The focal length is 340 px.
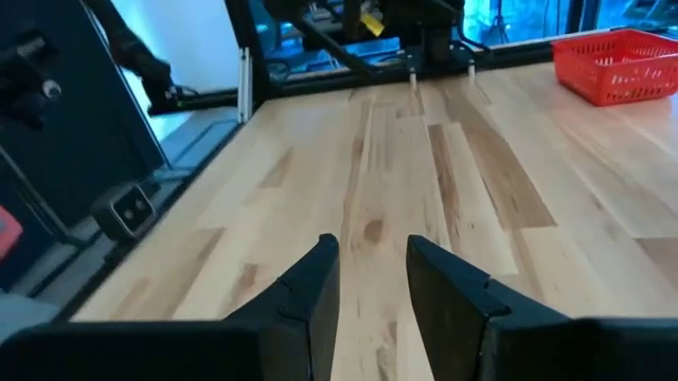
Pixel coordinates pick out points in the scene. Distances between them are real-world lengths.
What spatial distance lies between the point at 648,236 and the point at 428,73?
1.578 feet

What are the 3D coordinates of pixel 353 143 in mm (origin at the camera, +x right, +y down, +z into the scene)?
(9, -65, 478)

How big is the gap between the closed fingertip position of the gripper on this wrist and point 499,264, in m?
0.186

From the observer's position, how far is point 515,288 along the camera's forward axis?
9.37 inches

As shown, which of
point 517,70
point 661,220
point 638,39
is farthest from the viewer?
point 517,70

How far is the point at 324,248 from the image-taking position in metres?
0.093

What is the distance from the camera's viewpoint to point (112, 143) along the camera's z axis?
7.458ft

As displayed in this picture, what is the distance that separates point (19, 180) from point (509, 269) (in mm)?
2482

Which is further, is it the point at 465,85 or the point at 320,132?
the point at 465,85

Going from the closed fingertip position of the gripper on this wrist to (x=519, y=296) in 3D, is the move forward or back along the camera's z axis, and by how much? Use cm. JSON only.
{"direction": "back", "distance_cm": 4.2}

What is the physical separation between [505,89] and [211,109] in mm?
584

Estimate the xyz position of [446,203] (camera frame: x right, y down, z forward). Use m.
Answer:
(0.096, 0.013, 0.329)

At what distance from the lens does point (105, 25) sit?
26.31 inches

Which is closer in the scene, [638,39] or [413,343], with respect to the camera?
[413,343]

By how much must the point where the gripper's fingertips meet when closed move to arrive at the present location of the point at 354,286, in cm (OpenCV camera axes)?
(-0.5, 5.5, 15.5)

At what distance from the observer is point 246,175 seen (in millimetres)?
453

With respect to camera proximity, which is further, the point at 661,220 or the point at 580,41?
the point at 580,41

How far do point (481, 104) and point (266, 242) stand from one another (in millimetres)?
381

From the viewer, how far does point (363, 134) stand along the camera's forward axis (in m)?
0.496

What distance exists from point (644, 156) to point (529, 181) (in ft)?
0.392

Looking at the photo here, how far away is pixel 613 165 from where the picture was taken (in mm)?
335

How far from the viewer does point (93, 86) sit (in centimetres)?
213.6

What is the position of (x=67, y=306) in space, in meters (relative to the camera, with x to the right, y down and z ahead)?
(-0.244, 0.102, 0.297)

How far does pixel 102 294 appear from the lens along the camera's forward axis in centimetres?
30.4

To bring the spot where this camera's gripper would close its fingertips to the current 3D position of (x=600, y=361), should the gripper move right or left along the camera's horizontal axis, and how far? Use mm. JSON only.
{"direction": "right", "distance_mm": 17}

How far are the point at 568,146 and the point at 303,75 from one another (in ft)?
1.785

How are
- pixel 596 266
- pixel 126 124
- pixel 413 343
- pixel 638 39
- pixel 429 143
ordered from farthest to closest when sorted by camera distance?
pixel 126 124 > pixel 638 39 > pixel 429 143 > pixel 596 266 > pixel 413 343
